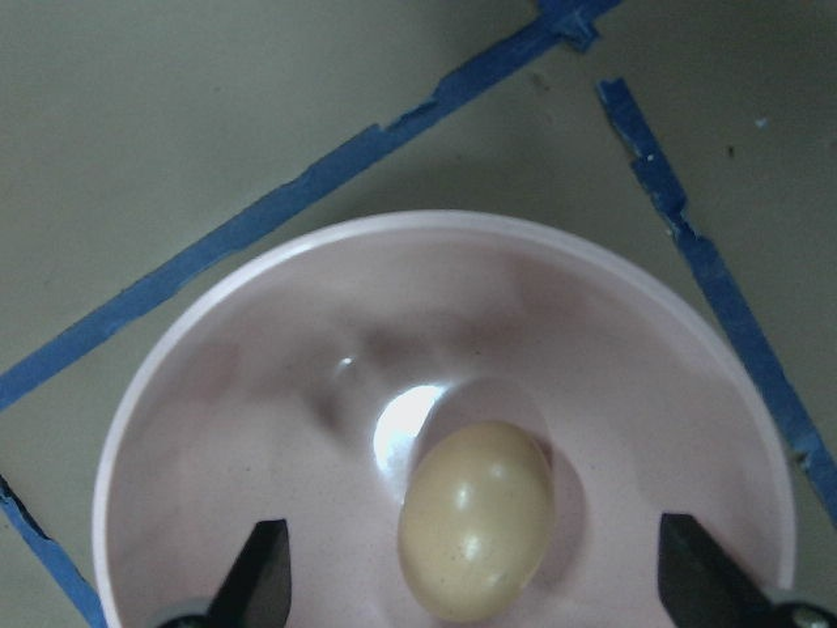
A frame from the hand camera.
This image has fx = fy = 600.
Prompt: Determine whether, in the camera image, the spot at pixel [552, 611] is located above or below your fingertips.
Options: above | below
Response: below

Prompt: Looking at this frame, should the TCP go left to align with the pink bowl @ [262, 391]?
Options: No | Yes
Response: Yes

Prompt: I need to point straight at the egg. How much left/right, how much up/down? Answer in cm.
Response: right 0.2 cm; up 0.6 cm

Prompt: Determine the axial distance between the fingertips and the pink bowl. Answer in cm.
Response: 1.5 cm

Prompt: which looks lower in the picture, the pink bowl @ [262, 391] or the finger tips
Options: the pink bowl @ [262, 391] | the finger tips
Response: the finger tips

